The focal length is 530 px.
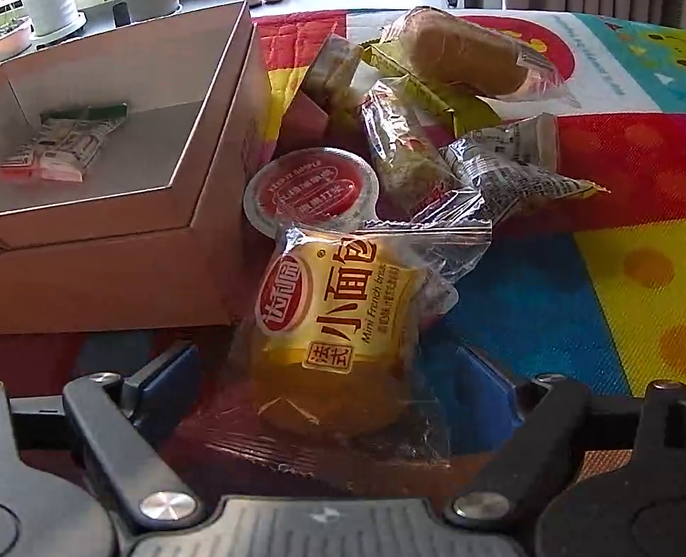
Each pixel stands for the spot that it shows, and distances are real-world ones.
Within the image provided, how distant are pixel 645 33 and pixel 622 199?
22.9 cm

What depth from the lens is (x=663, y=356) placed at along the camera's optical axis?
16.6cm

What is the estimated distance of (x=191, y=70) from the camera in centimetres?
32.3

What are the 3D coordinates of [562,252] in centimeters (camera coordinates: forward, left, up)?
(20.5, -9.0, 0.9)

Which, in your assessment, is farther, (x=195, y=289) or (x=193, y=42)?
(x=193, y=42)

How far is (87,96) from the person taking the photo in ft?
1.087

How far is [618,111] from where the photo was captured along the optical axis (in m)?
0.270

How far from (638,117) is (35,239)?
312 mm

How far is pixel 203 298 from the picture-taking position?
19.8 cm

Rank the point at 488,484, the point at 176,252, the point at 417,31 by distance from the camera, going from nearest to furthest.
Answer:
the point at 488,484, the point at 176,252, the point at 417,31

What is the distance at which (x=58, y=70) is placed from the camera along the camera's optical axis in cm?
31.6

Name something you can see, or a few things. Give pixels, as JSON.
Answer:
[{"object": "yellow bread packet", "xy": [335, 313]}]

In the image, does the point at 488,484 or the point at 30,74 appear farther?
the point at 30,74

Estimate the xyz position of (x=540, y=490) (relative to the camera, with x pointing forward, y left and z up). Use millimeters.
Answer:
(64, -26, -29)

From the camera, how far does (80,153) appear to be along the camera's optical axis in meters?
0.307

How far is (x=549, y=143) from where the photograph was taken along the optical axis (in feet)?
0.722

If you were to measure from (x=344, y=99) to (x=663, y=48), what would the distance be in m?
0.265

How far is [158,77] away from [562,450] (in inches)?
13.34
